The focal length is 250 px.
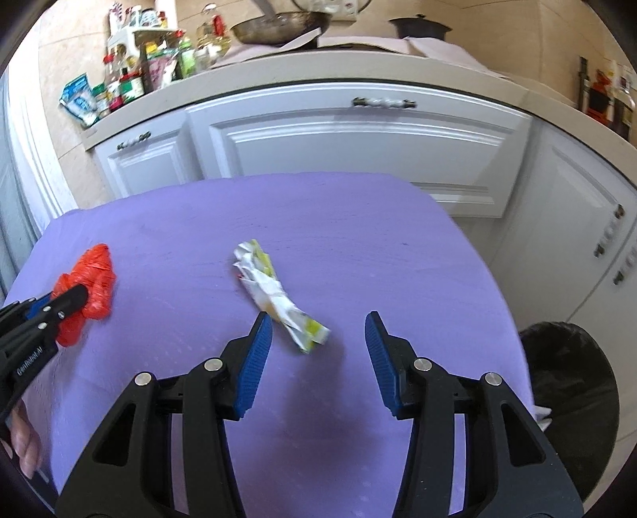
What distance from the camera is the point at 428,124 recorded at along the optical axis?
1.329ft

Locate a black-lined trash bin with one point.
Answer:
(573, 403)

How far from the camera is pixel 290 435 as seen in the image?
0.330ft

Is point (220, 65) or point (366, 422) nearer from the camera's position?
point (366, 422)

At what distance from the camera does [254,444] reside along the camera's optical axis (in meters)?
0.096

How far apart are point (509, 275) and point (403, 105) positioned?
0.556 m

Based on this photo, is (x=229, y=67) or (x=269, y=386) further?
(x=229, y=67)

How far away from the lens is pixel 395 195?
0.837 ft

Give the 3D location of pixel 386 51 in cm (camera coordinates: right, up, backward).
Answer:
(14.4, 43.9, -37.3)

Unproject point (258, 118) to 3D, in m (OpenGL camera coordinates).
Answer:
(-0.117, 0.267, -0.408)

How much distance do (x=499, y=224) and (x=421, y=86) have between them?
0.473 meters

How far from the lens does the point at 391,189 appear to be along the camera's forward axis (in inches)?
10.49

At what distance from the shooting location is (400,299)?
0.158 meters

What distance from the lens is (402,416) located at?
65mm

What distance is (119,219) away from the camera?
26.8cm

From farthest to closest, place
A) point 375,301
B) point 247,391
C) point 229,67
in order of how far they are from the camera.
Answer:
point 229,67 → point 375,301 → point 247,391

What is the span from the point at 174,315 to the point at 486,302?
23.0 centimetres

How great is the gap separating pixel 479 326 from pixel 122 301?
286 mm
